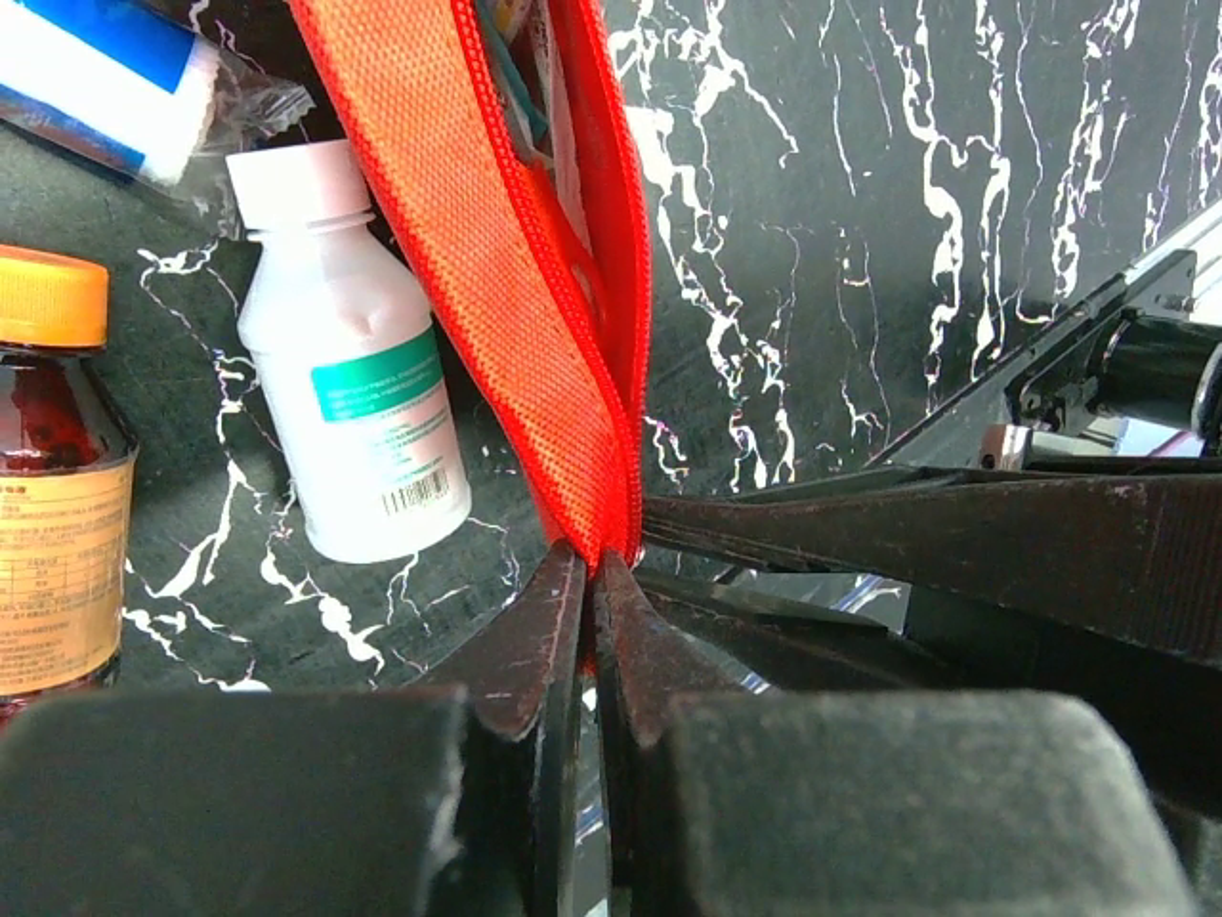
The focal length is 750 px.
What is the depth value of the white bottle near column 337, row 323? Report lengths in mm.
around 169 millimetres
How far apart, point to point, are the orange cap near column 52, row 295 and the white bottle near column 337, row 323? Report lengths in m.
around 0.054 metres
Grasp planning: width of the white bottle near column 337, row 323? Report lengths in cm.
around 4.1 centimetres
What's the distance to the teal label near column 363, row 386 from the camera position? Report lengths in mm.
around 174 millimetres
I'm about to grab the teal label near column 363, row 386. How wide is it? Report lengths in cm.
around 1.3 centimetres
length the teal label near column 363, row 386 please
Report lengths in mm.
around 31 millimetres
